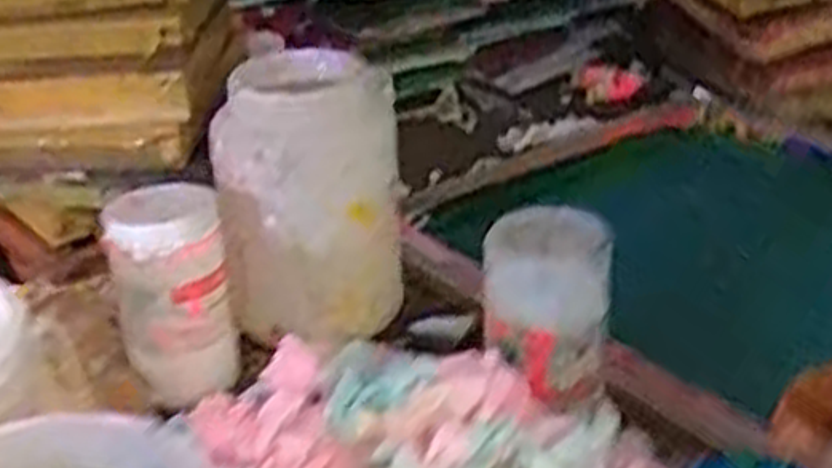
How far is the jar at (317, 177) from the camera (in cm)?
106.2
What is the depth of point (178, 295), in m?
0.973
